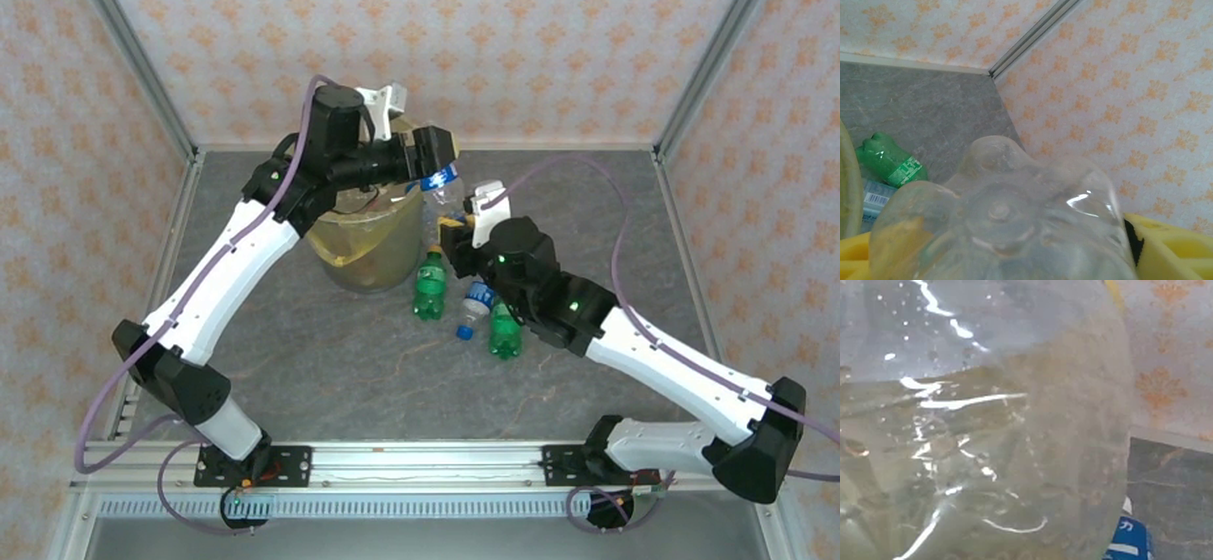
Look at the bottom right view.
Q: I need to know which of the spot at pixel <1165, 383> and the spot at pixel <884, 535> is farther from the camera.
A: spot at pixel <1165, 383>
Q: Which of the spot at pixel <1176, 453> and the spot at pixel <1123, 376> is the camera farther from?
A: spot at pixel <1176, 453>
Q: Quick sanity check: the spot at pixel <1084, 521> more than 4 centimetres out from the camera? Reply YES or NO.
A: YES
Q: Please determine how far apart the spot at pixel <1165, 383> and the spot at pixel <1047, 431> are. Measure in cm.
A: 58.0
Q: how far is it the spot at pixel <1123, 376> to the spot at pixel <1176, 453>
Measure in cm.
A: 54.8
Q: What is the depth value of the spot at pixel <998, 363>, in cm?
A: 6.5
